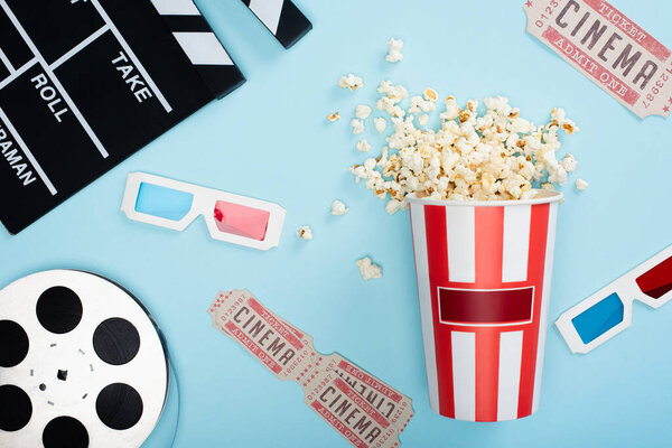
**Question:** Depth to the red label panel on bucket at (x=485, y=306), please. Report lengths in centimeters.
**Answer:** 40.0 cm

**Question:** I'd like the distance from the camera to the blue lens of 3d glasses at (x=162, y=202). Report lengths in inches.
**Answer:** 19.4 in

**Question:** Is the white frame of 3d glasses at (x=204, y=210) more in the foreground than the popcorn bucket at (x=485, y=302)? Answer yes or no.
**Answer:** No

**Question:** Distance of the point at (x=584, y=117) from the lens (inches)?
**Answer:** 18.0 in

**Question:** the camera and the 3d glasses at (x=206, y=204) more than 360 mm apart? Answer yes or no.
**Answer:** Yes

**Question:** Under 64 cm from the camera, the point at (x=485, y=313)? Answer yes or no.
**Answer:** Yes

